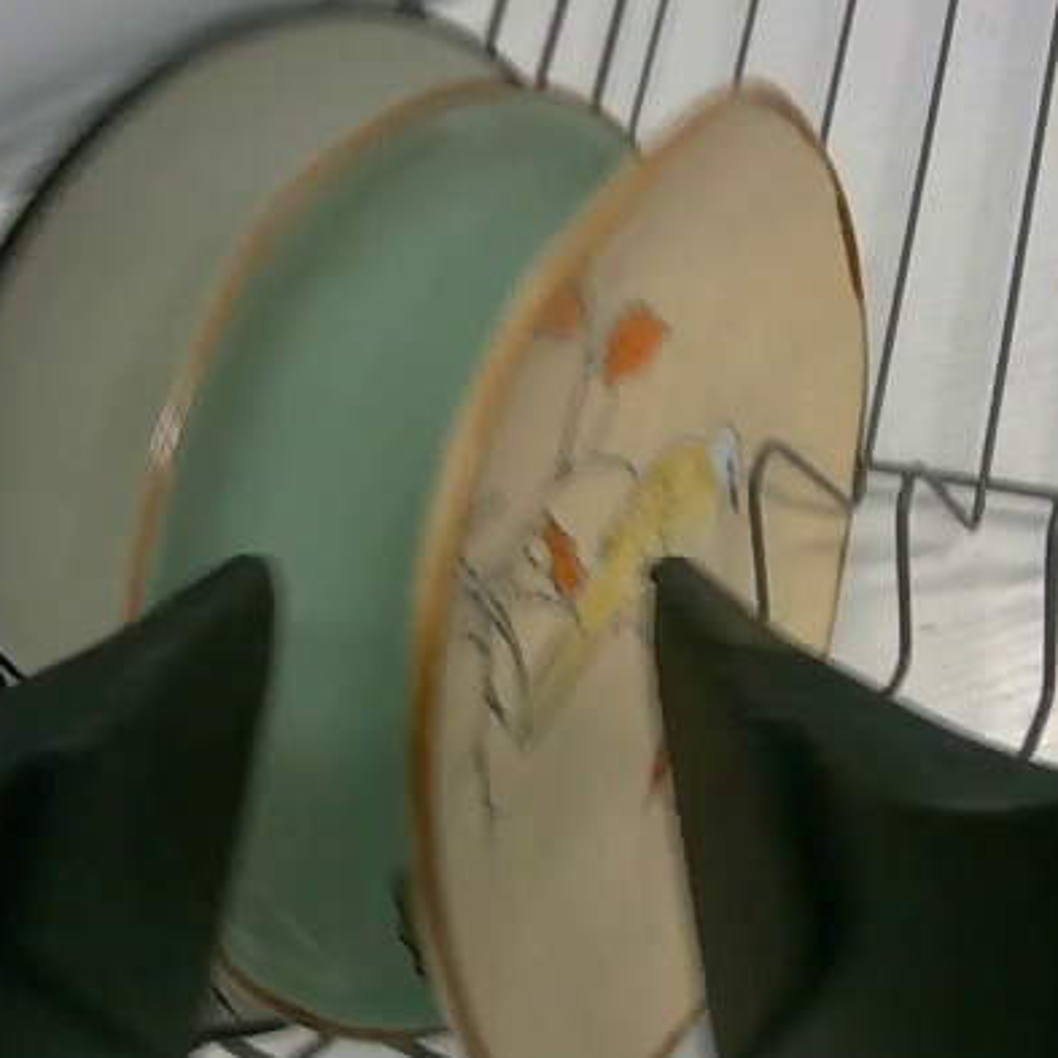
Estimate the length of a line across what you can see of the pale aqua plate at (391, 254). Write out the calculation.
Physical size ≈ 15.6 cm
Edge pixels: (251, 989), (449, 90)
Size in pixels = √((449 − 251)² + (989 − 90)²) = 921 px
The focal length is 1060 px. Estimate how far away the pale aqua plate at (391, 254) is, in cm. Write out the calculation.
Depth = focal length × physical size / size in pixels = 1060 × 15.6 / 921 = 18.0 cm
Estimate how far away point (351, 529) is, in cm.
16.5
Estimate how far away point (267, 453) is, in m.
0.159
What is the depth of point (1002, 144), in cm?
31.6
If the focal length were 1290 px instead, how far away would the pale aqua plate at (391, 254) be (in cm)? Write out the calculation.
Depth = focal length × physical size / size in pixels = 1290 × 15.6 / 921 = 21.9 cm
